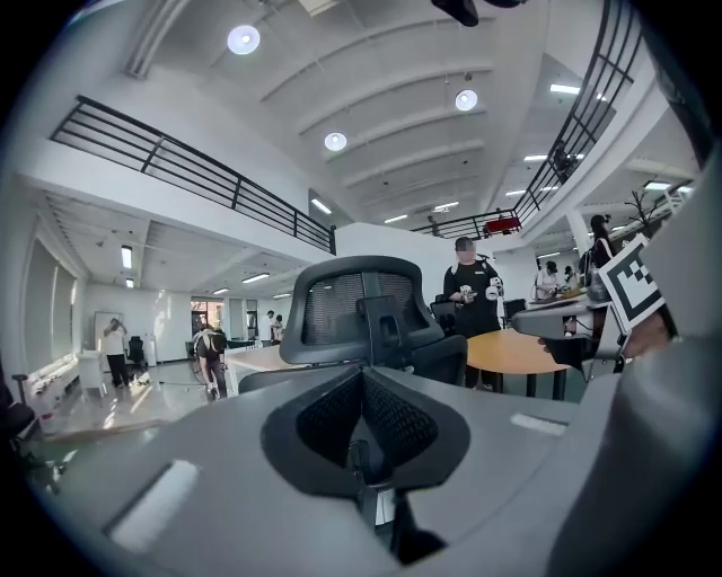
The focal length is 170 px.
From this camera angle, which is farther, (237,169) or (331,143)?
(331,143)

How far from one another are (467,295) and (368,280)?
1.410 metres

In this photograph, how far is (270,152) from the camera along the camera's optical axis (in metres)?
2.923

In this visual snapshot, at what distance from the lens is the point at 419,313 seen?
36.4 cm

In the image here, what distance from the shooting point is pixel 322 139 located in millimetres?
4079

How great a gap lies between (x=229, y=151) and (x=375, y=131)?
402.0 cm

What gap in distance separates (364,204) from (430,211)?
321.9 cm

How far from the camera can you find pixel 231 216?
6.585ft

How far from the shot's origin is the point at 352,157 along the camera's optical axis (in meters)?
4.929

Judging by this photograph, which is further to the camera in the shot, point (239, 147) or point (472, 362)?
point (239, 147)

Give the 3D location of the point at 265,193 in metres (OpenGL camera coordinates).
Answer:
(-1.805, 1.753, -2.791)

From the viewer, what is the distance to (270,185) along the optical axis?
9.825 feet

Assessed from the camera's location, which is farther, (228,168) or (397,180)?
(397,180)

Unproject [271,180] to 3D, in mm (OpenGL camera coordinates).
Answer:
(-1864, 2187, -3023)

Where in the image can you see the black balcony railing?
(192, 168)

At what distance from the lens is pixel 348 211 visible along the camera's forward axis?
627.8 centimetres

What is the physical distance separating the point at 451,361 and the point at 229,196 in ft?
10.769

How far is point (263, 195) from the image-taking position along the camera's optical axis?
2804 millimetres
